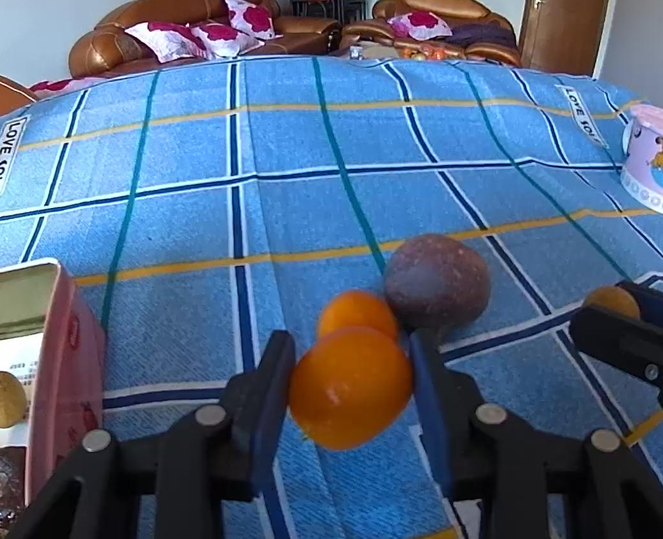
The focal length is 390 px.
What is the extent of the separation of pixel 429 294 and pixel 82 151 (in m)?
0.295

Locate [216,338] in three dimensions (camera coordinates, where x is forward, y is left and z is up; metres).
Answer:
(0.176, 0.054, -0.033)

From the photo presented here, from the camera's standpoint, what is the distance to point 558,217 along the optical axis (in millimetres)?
252

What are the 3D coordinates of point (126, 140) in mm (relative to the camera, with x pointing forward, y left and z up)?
(277, 171, 103)

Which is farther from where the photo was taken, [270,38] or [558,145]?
[270,38]

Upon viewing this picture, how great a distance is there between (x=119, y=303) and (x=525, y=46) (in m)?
4.357

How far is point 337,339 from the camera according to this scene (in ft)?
0.367

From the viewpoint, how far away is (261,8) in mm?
2580

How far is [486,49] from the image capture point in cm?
260.8

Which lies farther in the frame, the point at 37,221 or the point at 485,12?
the point at 485,12

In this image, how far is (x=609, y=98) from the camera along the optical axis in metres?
0.381

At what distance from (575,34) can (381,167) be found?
4.309 metres

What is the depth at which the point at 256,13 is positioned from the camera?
250.8 cm

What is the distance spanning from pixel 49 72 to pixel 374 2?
3.234 metres

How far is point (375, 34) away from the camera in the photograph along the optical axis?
9.167ft

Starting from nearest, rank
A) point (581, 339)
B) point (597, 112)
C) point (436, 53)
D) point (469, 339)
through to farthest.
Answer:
point (581, 339) < point (469, 339) < point (597, 112) < point (436, 53)

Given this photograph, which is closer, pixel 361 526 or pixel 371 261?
pixel 361 526

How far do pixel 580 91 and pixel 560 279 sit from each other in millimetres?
335

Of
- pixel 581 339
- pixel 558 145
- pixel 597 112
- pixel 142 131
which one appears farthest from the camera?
pixel 597 112

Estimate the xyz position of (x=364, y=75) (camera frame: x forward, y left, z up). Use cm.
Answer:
(33.1, -2.9, 18.1)

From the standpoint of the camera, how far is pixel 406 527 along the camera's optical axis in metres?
0.115

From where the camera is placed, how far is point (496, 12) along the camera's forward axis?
3.061 meters

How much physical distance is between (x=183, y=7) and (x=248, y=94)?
264.8cm
